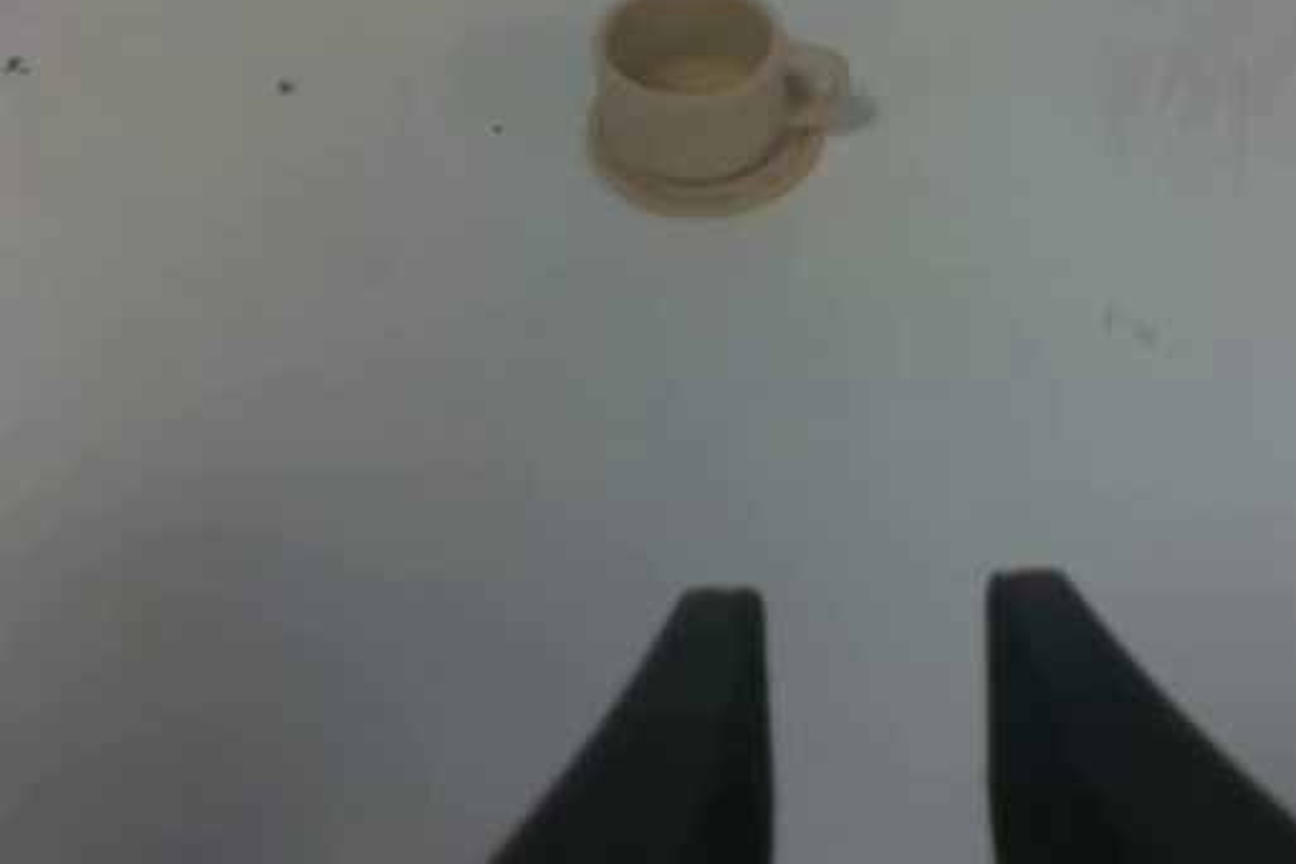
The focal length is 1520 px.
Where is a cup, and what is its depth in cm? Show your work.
Position in the image: (733, 61)
Edges: (600, 80), (850, 80)
Apparent size = 850 - 600 = 250 px
Real size ≈ 7.7 cm
Distance from the camera = focal length × real size / apparent size = 1520 × 7.7 / 250 = 46.8 cm
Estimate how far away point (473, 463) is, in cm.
40.4
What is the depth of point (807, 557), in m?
0.385
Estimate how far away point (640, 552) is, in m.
0.386
